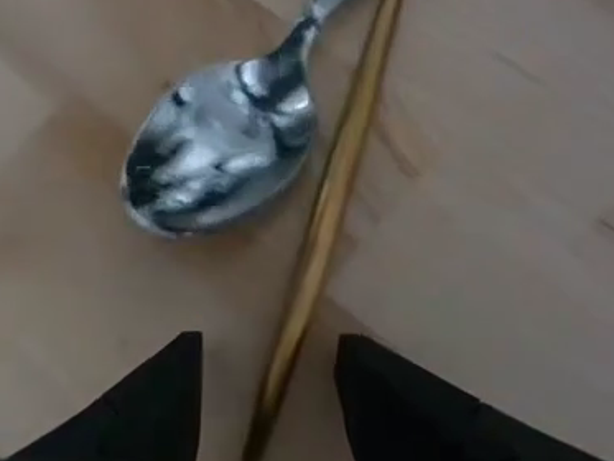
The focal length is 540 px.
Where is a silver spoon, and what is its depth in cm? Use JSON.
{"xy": [223, 140], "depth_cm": 10.7}
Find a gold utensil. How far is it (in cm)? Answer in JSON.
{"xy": [330, 204], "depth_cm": 11.5}
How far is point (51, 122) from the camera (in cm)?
12.8
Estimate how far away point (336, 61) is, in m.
0.124
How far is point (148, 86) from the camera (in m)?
0.128
